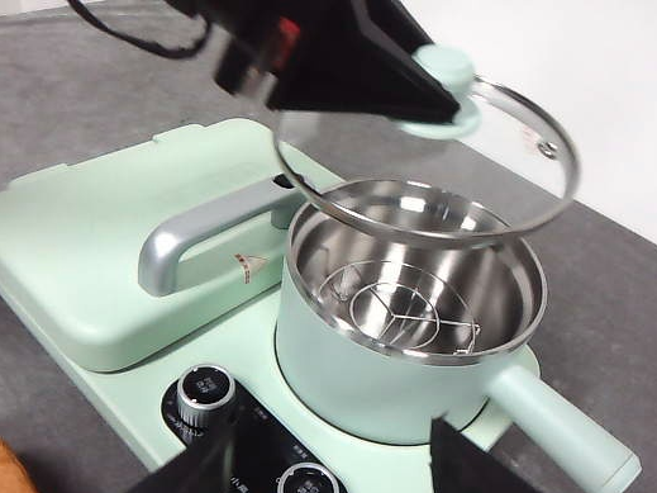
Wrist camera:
### Should the jaws be shifted right to match up with the lid at [414, 184]?
yep

### How far away from the viewer does the lid at [414, 184] sit (cm)?
38.9 centimetres

